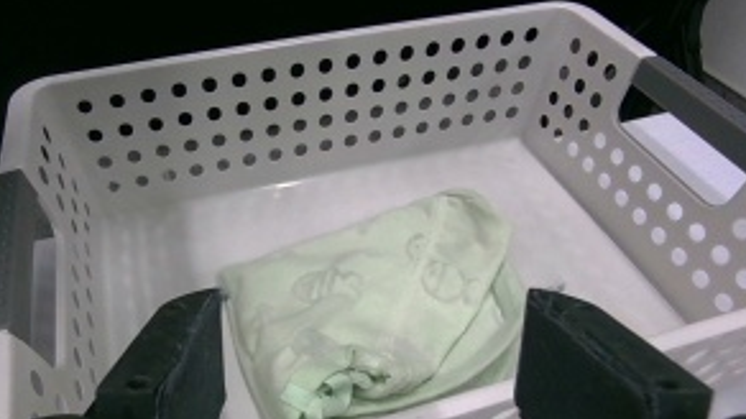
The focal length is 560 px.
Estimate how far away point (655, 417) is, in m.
0.066
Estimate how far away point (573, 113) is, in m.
0.307
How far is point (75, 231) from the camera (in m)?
0.256
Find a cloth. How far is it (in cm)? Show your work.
Position in the image: (369, 310)
Opposite edges: (239, 357), (515, 272)
Size in the image = √((515 − 239)² + (357 − 272)²) = 289 px
Real size ≈ 13.2 cm
Distance = focal length × real size ÷ size in the image = 560 × 13.2 ÷ 289 = 25.6 cm
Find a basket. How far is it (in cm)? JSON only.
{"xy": [295, 62], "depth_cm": 27.7}
